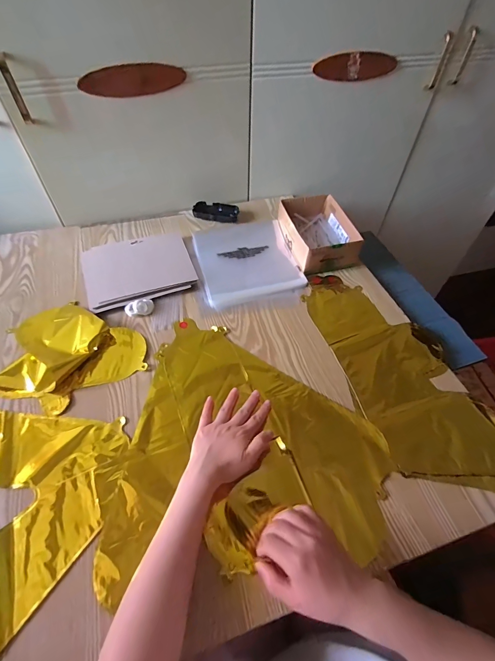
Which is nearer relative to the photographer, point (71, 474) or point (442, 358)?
point (71, 474)

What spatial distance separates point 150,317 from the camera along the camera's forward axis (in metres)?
0.616

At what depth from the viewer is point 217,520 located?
1.339 feet

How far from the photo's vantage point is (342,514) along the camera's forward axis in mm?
422

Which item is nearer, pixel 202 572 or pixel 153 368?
pixel 202 572

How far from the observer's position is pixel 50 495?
0.427 meters

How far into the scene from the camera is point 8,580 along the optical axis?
369mm

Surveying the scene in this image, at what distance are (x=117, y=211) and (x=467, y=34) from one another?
0.874 m

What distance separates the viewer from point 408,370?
1.807ft

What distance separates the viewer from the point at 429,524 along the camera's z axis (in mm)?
416

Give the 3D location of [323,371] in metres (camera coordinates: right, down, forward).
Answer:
(0.129, 0.069, 0.551)

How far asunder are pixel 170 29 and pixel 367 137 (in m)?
0.536

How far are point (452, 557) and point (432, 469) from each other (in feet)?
1.510

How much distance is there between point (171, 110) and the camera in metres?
0.674

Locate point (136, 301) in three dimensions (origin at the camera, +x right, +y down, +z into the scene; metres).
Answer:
(-0.211, -0.055, 0.617)

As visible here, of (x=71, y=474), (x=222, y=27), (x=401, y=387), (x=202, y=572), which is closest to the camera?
(x=202, y=572)

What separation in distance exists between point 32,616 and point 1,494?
151 mm

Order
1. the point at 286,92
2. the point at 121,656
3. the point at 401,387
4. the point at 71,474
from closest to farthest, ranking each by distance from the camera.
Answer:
the point at 121,656
the point at 71,474
the point at 401,387
the point at 286,92

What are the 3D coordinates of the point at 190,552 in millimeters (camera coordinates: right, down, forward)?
(-62, 240, 351)

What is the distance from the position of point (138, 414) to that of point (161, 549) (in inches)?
8.08

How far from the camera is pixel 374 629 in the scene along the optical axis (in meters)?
0.309

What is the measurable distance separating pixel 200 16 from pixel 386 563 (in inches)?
35.47

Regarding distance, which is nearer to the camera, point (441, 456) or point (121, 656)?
point (121, 656)
